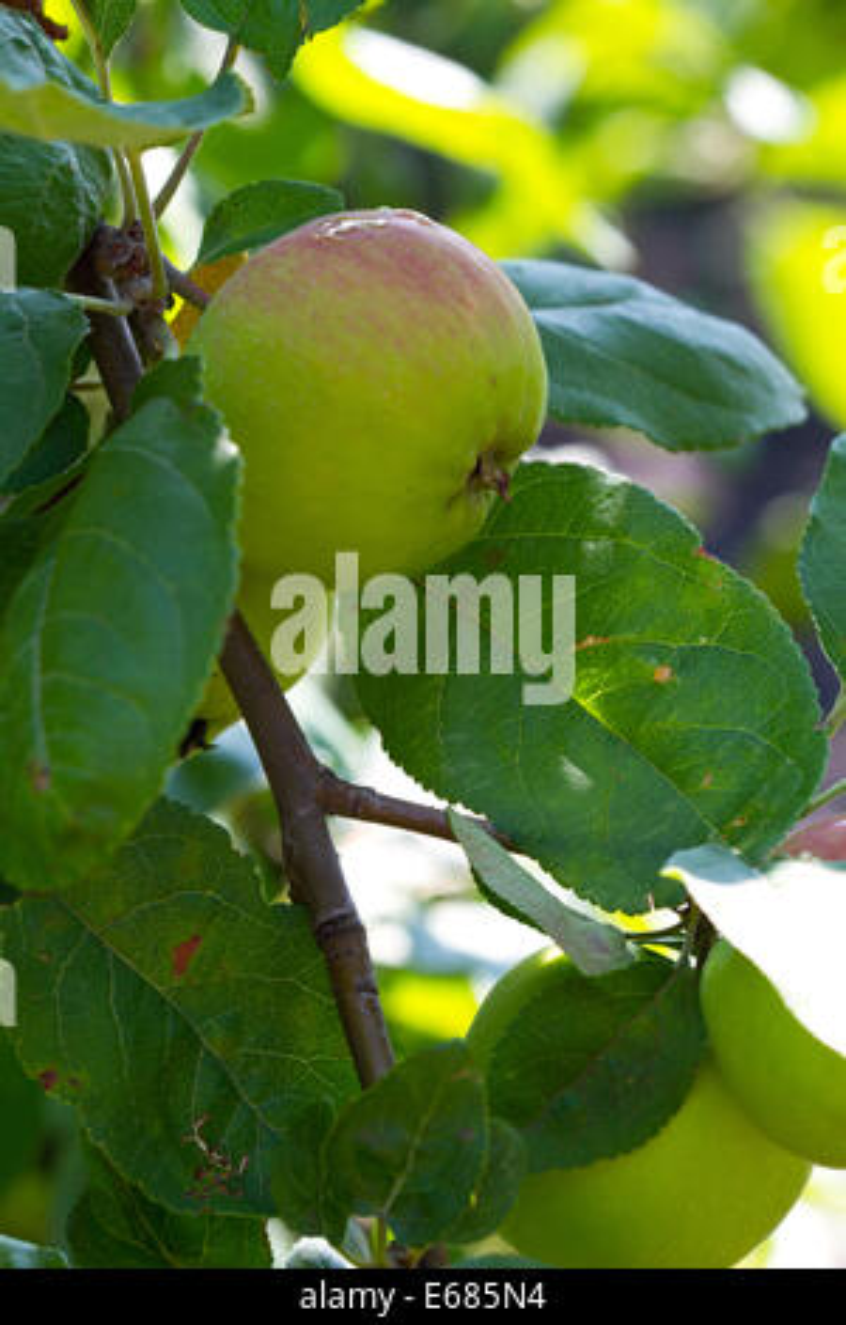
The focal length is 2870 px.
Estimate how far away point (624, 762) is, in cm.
52.9
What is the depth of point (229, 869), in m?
0.524
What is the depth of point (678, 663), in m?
0.533
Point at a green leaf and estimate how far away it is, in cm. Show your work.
Position in the image: (630, 709)
Endpoints: (477, 539), (748, 849)
Span in pixels = sqrt((748 - 477)**2 + (849 - 539)**2) = 412 px
Physical span ~ 7.6 cm
Depth = focal length * physical span / span in pixels = 2870 * 7.6 / 412 = 52.9 cm
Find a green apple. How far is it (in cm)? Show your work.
Position in the image: (370, 390)
Endpoints: (331, 582), (390, 210)
Span in pixels = sqrt((390 - 331)**2 + (582 - 210)**2) = 377 px
Physical span ~ 6.4 cm
Depth = focal length * physical span / span in pixels = 2870 * 6.4 / 377 = 48.7 cm
